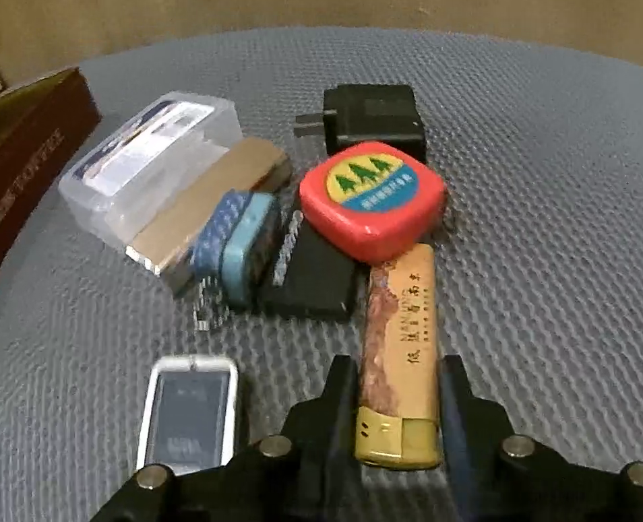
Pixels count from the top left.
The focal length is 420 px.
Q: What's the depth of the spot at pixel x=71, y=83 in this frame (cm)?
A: ~26.1 cm
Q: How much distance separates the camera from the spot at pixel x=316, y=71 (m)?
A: ~0.291 m
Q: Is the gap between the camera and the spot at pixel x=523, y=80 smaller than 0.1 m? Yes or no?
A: no
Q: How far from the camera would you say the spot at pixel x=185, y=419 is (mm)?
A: ~132 mm
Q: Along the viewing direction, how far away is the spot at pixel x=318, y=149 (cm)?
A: ~23.0 cm
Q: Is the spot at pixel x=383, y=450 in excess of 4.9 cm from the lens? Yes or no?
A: yes
